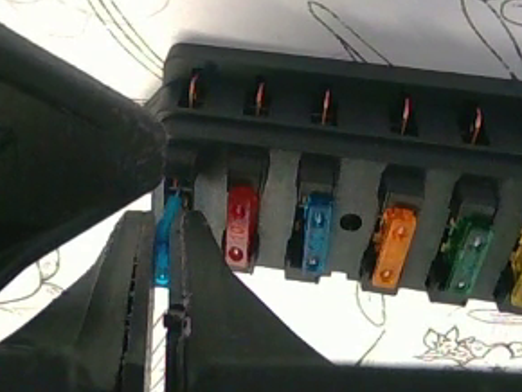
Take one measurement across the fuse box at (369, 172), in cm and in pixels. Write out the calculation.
Real size ≈ 5.0 cm
Edge pixels: (357, 281), (382, 67)
Size in pixels = √((382 - 357)² + (281 - 67)²) = 215 px
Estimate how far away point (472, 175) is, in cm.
14.7
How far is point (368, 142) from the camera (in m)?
0.152
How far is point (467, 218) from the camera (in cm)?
14.7
